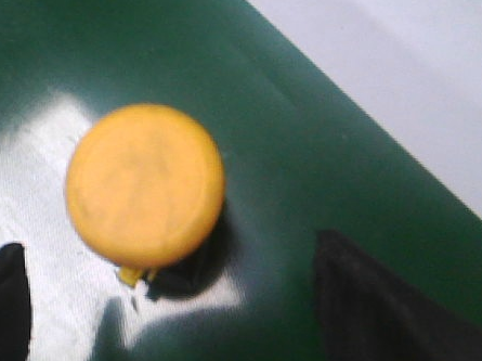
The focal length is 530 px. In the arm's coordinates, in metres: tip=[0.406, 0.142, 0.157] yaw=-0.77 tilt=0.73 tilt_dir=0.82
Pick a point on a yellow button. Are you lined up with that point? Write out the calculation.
Yellow button: at (145, 172)
Where the gripper would land if it went straight down: (182, 301)
Error right in the image ≈ -0.007 m
Error up in the image ≈ 0.023 m
Image right, in the arm's axes = (cos(yaw), sin(yaw)) = (cos(-0.77), sin(-0.77)) = (0.718, -0.696)
Image up, in the arm's axes = (-sin(yaw), cos(yaw)) = (0.696, 0.718)
Move = error right × image right + error up × image up = -0.007 × (0.718, -0.696) + 0.023 × (0.696, 0.718) = (0.011, 0.021) m
Target = tip + move = (0.406, 0.142) + (0.011, 0.021) = (0.417, 0.163) m
Length of the move = √(0.011² + 0.021²) = 0.024 m
Lined up (within 0.02 m)? 0.024 ≥ 0.02, so no
